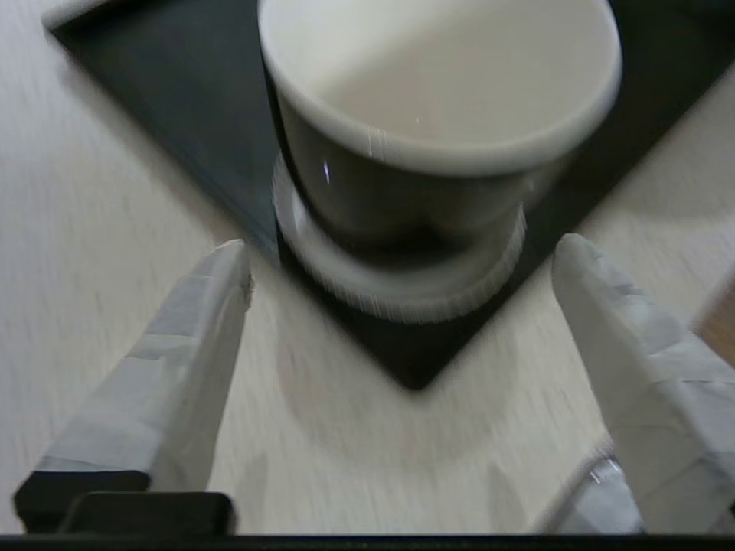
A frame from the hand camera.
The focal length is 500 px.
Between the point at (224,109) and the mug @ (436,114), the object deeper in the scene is the point at (224,109).
